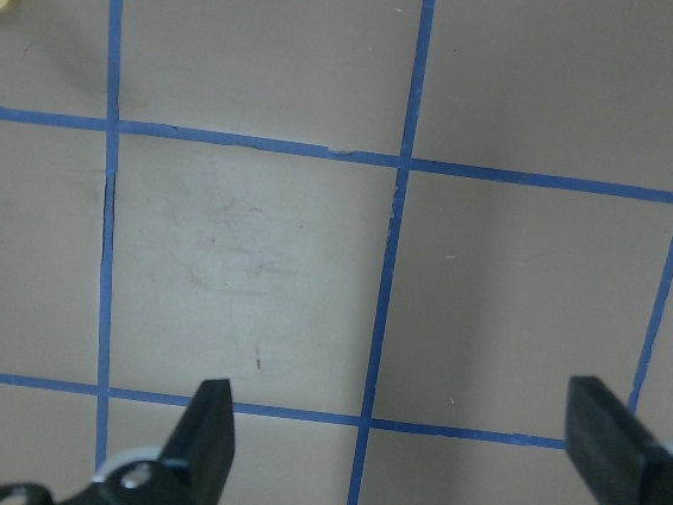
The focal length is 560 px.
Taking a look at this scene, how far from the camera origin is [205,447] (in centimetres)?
12.1

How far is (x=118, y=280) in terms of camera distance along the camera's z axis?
491 millimetres

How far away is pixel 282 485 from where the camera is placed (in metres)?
0.529

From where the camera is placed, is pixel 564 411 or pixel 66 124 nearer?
pixel 66 124

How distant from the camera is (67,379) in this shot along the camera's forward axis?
513mm

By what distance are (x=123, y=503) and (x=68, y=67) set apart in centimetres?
44.4

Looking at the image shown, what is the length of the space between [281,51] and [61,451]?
1.363 feet

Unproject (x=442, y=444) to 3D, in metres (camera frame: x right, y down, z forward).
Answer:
(0.099, 0.179, 0.514)

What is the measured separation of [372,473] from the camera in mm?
523

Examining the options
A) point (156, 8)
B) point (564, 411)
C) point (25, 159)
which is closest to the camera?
point (156, 8)

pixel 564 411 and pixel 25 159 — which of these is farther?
pixel 564 411

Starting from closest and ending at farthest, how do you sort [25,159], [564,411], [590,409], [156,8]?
[590,409]
[156,8]
[25,159]
[564,411]

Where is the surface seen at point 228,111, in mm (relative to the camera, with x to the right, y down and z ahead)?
(-88, -114, 456)

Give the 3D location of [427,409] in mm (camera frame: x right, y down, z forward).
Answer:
(83, 143, 506)

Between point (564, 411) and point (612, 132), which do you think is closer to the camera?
point (612, 132)

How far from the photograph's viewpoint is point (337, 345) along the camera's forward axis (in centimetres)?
49.6

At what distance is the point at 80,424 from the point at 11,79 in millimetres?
306

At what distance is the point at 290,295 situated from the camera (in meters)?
0.488

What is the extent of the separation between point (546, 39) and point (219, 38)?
0.257m

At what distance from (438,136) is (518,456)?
30.5 cm

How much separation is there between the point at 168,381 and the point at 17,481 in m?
0.184

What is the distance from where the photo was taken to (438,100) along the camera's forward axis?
0.447 m

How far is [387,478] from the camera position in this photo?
52.3 cm
